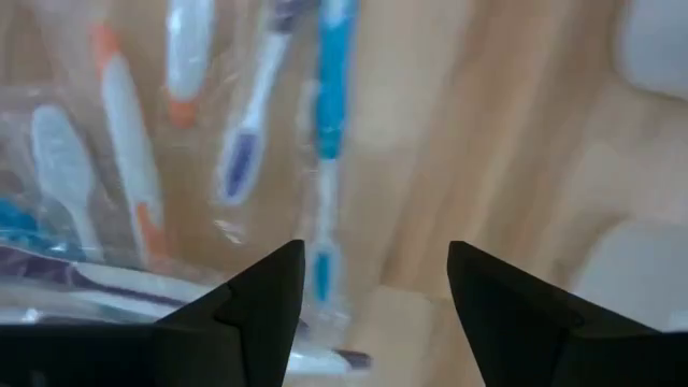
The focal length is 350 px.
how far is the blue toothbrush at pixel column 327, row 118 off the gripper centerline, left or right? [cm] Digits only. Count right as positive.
-2
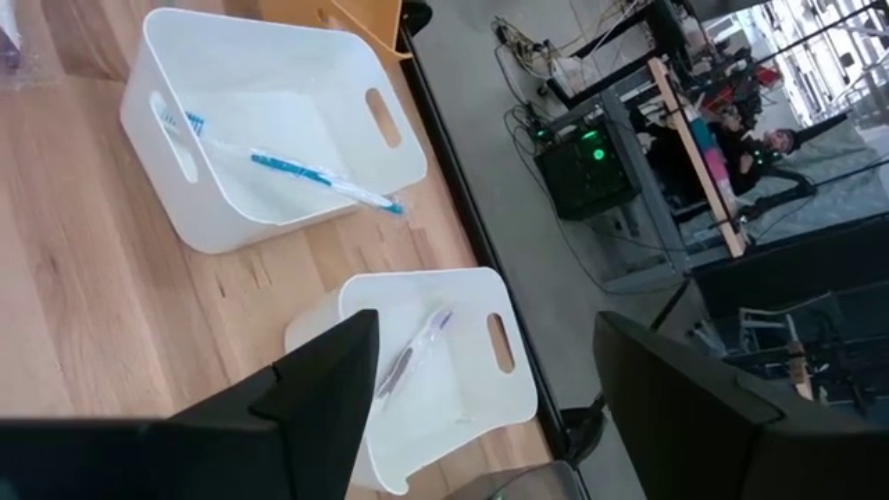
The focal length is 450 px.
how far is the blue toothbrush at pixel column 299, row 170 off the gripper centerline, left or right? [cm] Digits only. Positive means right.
-12
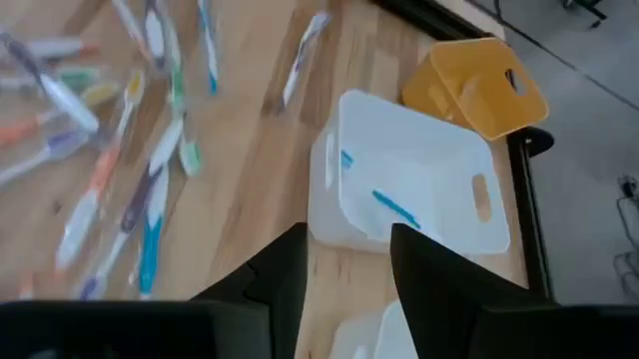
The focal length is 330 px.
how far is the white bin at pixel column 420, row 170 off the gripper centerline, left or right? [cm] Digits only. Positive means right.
12
